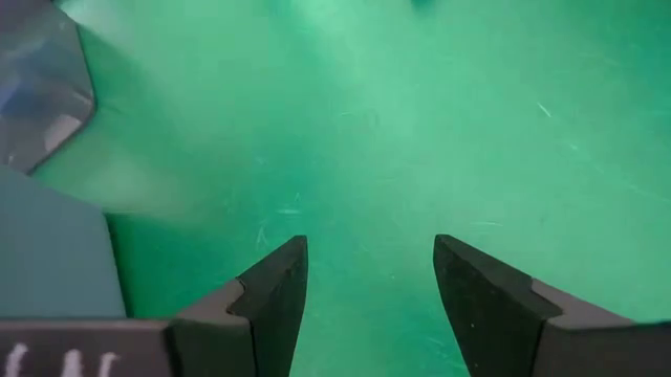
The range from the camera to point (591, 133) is 0.147 m.
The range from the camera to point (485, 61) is 0.176 m.
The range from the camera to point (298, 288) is 0.089 m.
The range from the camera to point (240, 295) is 0.066 m.
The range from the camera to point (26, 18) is 0.288 m.
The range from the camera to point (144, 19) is 0.312 m.
